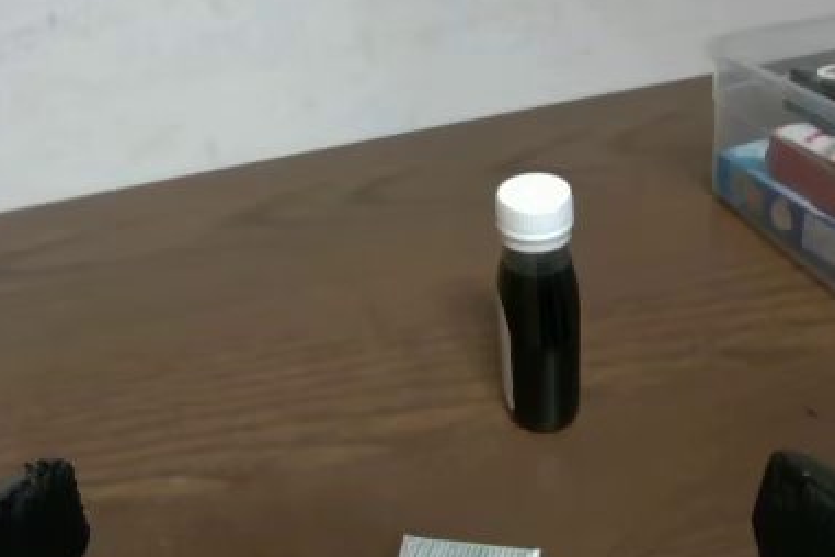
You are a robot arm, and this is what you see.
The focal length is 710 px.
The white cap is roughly 1 inch across.
